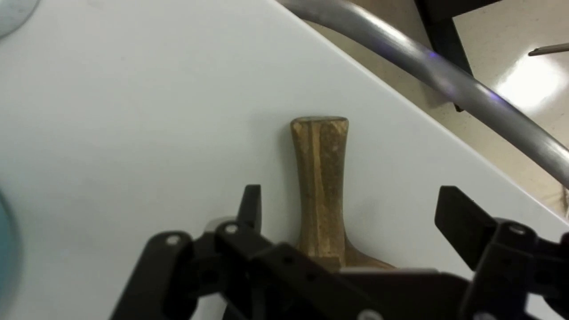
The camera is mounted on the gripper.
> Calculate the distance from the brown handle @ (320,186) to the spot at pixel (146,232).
126 millimeters
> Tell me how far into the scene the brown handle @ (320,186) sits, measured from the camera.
186 millimeters
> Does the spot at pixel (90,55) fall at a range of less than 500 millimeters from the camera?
Yes
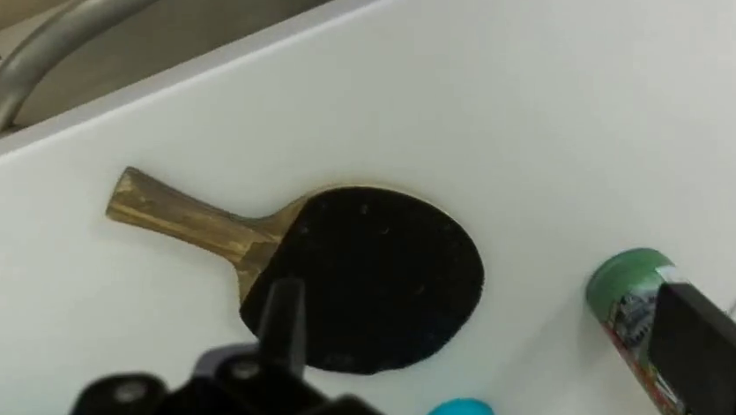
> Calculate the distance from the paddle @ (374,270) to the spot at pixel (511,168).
111 millimeters
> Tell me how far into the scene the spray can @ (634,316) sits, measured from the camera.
426 millimeters
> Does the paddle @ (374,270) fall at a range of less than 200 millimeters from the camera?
No
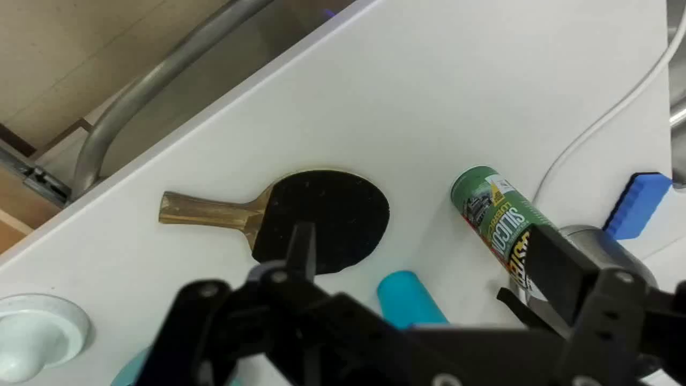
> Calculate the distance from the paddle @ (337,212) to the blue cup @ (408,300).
159 millimeters
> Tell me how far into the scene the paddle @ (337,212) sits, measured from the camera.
454 millimeters
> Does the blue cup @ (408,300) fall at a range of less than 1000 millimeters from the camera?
Yes
